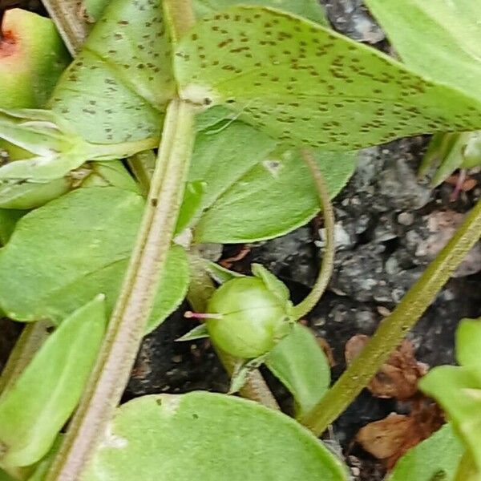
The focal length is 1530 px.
[request] i need the depth for the curved stem @ (329, 240)
Give it in centimetres. A rough figure will do. Number only.
[reply] 8
[request] If I'm looking through this camera, how far away is the green seed capsule @ (249, 315) in centimetres? A rough figure will do. Number only.
[reply] 7
